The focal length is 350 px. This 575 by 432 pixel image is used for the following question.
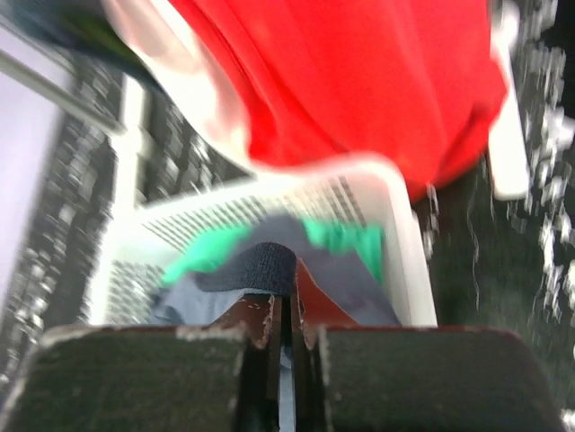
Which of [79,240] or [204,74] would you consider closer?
[204,74]

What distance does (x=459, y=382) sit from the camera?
30 millimetres

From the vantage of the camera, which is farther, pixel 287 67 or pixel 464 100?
pixel 464 100

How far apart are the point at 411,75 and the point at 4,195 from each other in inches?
31.46

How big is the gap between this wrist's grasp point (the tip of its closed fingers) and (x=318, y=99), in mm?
133

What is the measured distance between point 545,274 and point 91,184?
0.679m

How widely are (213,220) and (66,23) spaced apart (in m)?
0.253

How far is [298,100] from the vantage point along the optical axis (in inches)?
9.07

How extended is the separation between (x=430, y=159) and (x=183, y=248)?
12.41 inches

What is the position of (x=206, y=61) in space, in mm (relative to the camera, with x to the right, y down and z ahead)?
(-51, -95, 210)

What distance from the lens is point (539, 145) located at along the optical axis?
35.1 cm

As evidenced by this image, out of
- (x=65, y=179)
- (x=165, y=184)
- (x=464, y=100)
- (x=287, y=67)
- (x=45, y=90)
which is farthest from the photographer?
(x=65, y=179)

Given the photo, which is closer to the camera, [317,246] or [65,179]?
[317,246]

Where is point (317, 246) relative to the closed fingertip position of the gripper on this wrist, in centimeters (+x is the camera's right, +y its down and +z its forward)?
(2.8, 0.7, 20.0)

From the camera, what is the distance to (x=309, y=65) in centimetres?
21.1

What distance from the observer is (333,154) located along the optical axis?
0.295m

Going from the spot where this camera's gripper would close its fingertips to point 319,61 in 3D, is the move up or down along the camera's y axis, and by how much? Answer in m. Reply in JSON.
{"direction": "up", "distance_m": 0.116}

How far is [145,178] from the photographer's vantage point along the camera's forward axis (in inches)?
22.61

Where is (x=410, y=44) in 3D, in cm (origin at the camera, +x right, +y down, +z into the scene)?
(8.2, -12.0, 24.0)

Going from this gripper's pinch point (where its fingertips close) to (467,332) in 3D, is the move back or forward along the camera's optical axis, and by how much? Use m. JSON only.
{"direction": "back", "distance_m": 0.116}

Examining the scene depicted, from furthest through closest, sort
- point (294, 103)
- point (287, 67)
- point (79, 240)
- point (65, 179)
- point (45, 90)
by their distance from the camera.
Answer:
1. point (65, 179)
2. point (79, 240)
3. point (45, 90)
4. point (294, 103)
5. point (287, 67)

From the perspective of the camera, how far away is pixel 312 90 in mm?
226

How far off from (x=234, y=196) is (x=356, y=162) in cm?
12.6

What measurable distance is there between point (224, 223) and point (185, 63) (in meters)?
0.216

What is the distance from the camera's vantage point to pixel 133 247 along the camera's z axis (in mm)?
428

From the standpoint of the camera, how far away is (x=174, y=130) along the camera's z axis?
1.898ft

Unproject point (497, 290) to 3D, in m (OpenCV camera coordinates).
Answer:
(0.196, 0.067, 0.331)
